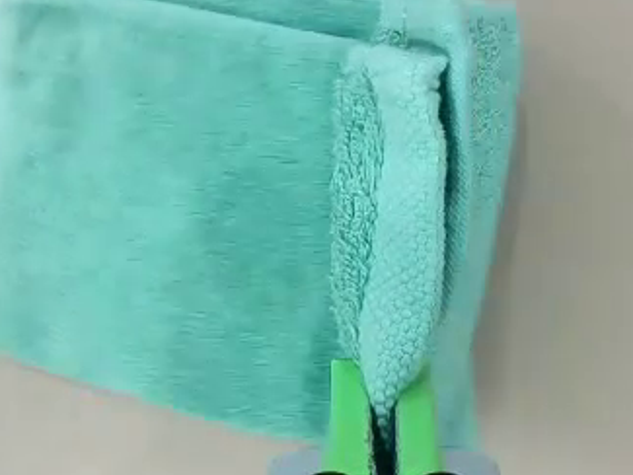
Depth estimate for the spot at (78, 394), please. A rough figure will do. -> Its depth is about 31 centimetres.
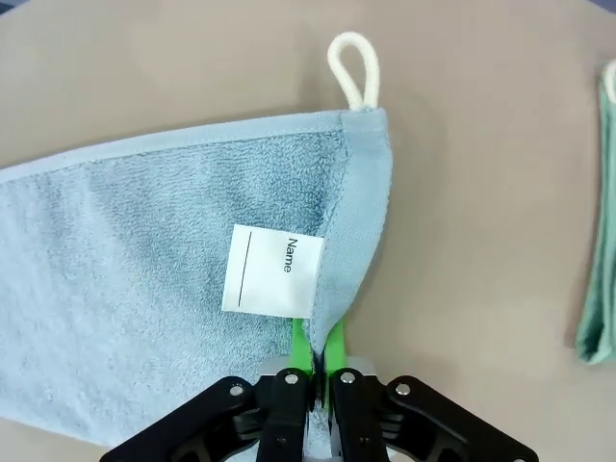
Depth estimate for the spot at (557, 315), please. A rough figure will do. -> Its depth is about 16 centimetres.
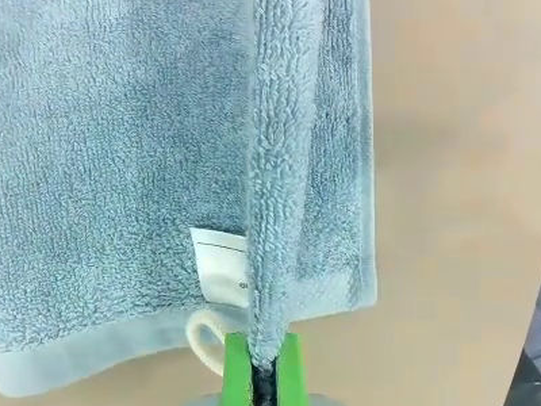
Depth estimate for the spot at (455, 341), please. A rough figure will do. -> Its depth is about 23 centimetres.
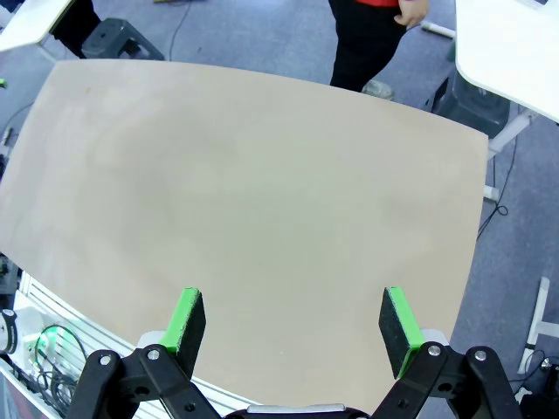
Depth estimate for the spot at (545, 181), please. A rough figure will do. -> Its depth is about 131 centimetres.
